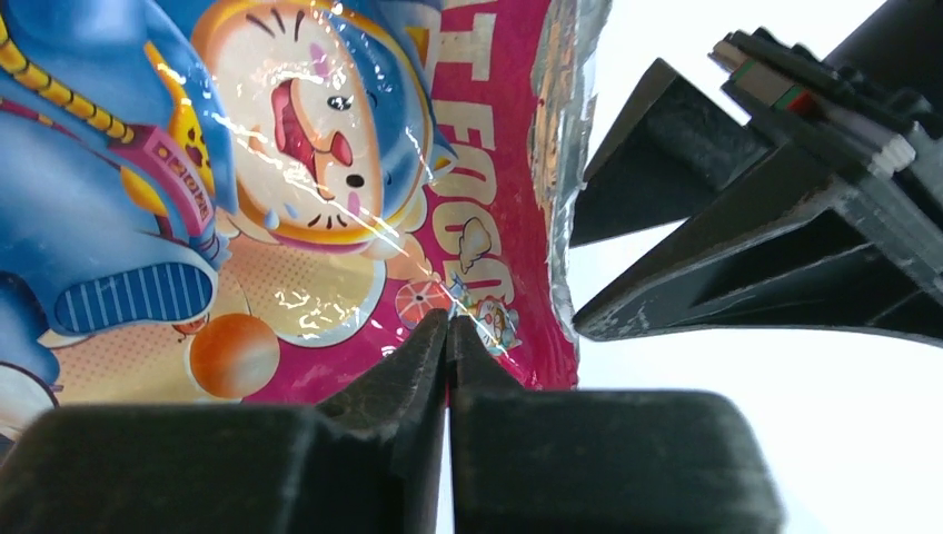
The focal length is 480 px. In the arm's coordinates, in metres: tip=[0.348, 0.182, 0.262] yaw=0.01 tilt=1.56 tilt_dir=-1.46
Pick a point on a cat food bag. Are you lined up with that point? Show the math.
Cat food bag: pixel (289, 161)
Going straight down, the gripper lands at: (230, 311)
Error right in the image ≈ 0.038 m
Error up in the image ≈ -0.028 m (measured in the arm's xy plane; from this camera angle, the point appears above the landing spot)
Image right, in the arm's axes = (cos(yaw), sin(yaw)) = (cos(0.01), sin(0.01)) = (1.000, 0.010)
Image up, in the arm's axes = (-sin(yaw), cos(yaw)) = (-0.010, 1.000)
Move = error right * image right + error up * image up = 0.038 * (1.000, 0.010) + (-0.028) * (-0.010, 1.000) = (0.038, -0.028) m
Goal = tip + move = (0.348, 0.182) + (0.038, -0.028) = (0.386, 0.154) m
Distance to move = sqrt(0.038^2 + (-0.028)^2) = 0.047 m
Lined up (within 0.02 m)? 0.047 >= 0.02, so no
